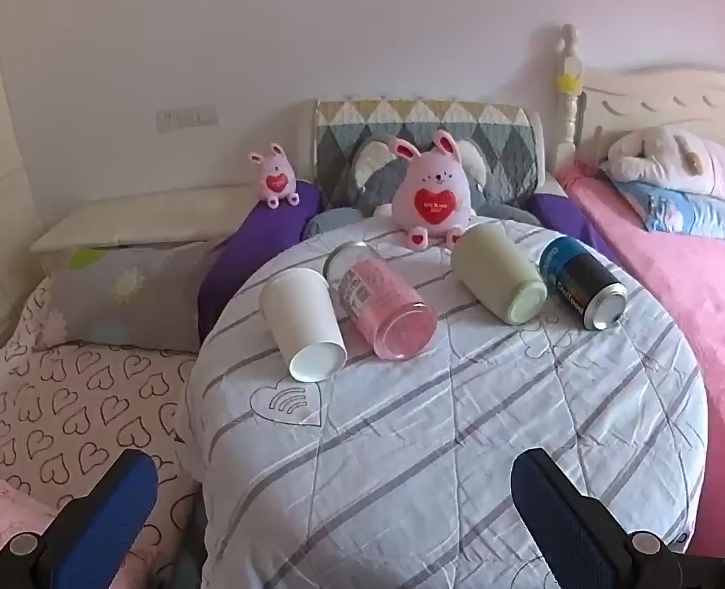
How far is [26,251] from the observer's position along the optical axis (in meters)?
1.585

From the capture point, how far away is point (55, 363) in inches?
40.50

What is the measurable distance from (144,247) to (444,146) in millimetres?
1077

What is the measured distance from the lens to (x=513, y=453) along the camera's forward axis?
0.316 meters

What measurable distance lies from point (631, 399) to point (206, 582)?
45.7cm

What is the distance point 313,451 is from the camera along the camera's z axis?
32.4cm

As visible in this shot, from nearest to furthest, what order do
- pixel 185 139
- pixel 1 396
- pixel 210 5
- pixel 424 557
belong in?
pixel 424 557 → pixel 1 396 → pixel 210 5 → pixel 185 139

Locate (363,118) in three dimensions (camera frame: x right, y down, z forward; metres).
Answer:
(0.008, -0.533, 1.217)

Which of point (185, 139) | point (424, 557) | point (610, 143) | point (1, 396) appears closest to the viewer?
point (424, 557)

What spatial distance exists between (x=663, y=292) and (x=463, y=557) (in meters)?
0.804

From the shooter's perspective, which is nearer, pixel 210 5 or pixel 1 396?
pixel 1 396

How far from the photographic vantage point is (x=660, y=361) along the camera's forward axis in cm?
38.9

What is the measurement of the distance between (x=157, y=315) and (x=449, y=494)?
3.247 ft

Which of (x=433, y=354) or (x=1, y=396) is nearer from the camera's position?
(x=433, y=354)

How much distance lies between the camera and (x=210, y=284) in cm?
82.6

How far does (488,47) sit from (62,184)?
1856 mm

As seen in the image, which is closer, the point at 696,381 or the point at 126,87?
the point at 696,381

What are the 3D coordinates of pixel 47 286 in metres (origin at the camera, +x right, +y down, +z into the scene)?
(-1.126, -0.052, 1.237)

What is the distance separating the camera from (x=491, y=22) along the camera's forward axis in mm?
1134

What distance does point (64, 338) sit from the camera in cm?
108.3

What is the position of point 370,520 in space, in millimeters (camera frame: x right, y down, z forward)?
(7, 159, 273)

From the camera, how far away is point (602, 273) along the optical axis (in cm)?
43.0

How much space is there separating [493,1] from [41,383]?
1801mm
